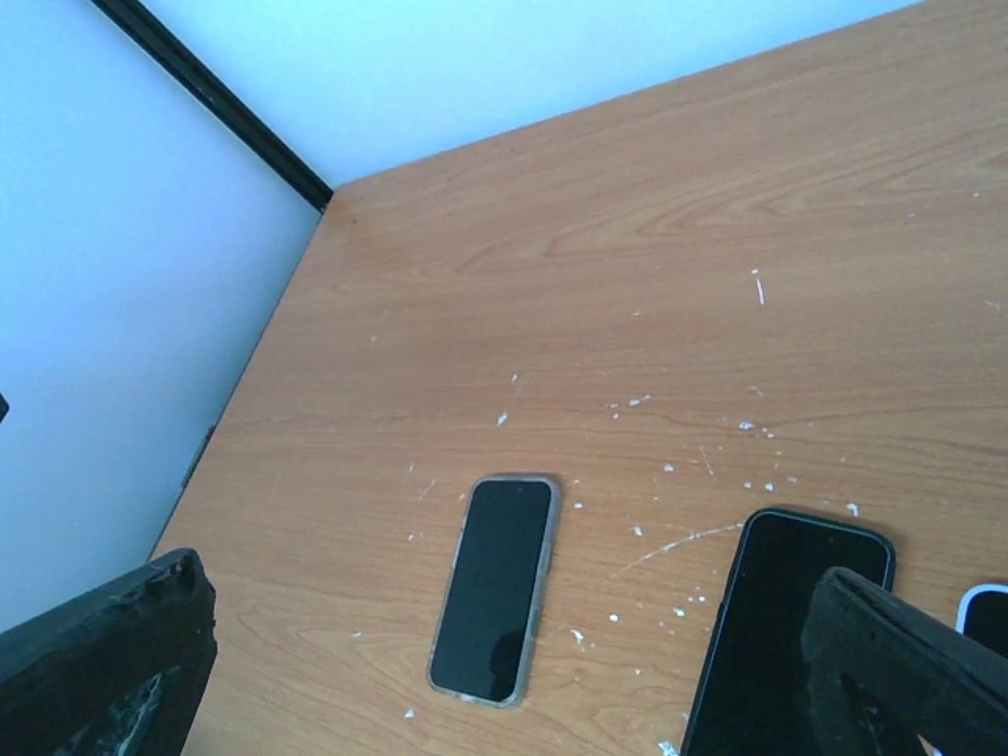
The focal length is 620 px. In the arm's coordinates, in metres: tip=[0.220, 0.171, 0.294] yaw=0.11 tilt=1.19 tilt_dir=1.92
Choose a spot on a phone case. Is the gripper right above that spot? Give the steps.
Phone case: at (515, 696)
Going straight down, the gripper lands at: (818, 750)
Gap right in the image ≈ -0.164 m
Gap up in the image ≈ 0.035 m
Image right, in the arm's axes = (cos(yaw), sin(yaw)) = (cos(0.11), sin(0.11)) = (0.994, 0.110)
Image up, in the arm's axes = (-sin(yaw), cos(yaw)) = (-0.110, 0.994)
Move = gap right × image right + gap up × image up = -0.164 × (0.994, 0.110) + 0.035 × (-0.110, 0.994) = (-0.167, 0.017) m
Goal = tip + move = (0.220, 0.171) + (-0.167, 0.017) = (0.053, 0.188) m
Length of the move = √((-0.167)² + 0.017²) = 0.168 m
Lined up (within 0.02 m)? 0.168 ≥ 0.02, so no
